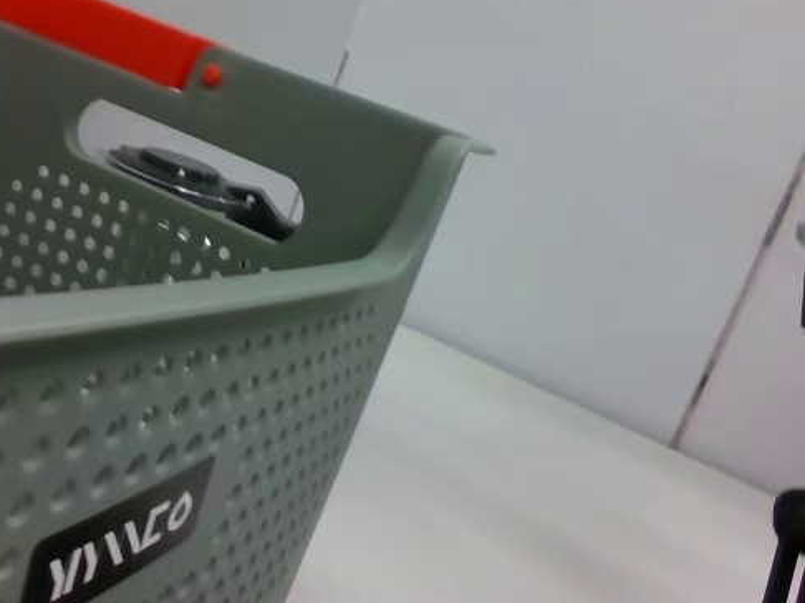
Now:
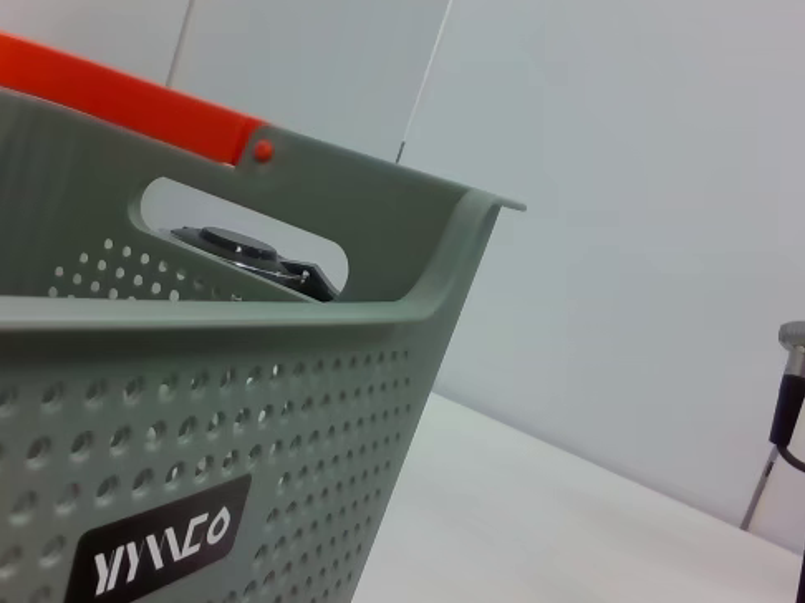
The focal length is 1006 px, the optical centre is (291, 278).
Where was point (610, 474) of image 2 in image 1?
[543, 394]
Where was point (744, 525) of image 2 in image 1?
[675, 443]
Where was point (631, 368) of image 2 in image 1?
[568, 289]
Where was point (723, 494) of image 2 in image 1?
[657, 412]
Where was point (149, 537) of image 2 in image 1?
[108, 534]
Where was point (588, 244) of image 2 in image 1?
[531, 164]
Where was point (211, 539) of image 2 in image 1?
[172, 525]
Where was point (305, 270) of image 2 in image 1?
[250, 195]
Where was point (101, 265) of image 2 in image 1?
[37, 194]
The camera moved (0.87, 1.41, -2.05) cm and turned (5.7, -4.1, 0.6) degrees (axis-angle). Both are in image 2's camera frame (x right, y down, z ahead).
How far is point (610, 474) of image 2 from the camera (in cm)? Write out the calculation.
Match in image 1: (543, 394)
Lens distortion: small
With the camera's turn undone = (543, 394) rotated by (-5.7, 4.1, -0.6) degrees = (628, 497)
Parallax in y = 497 - 474 = 23 px
Pixels from centre = 497 - 278 = 219 px
Depth = (focal length * move down - pixels from centre * move ahead) / parallax = (1006 * 1.41 - 219 * (-2.05)) / 23 = (1418.46 - (-448.95)) / 23 = 1867.41 / 23 = 81.2 cm
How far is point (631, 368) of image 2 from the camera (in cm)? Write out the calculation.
Match in image 1: (568, 289)
Lens distortion: small
With the camera's turn undone = (568, 289) rotated by (-5.7, 4.1, -0.6) degrees = (650, 388)
Parallax in y = 388 - 368 = 20 px
Pixels from centre = 388 - 278 = 110 px
Depth = (focal length * move down - pixels from centre * move ahead) / parallax = (1006 * 1.41 - 110 * (-2.05)) / 20 = (1418.46 - (-225.5)) / 20 = 1643.96 / 20 = 82.2 cm
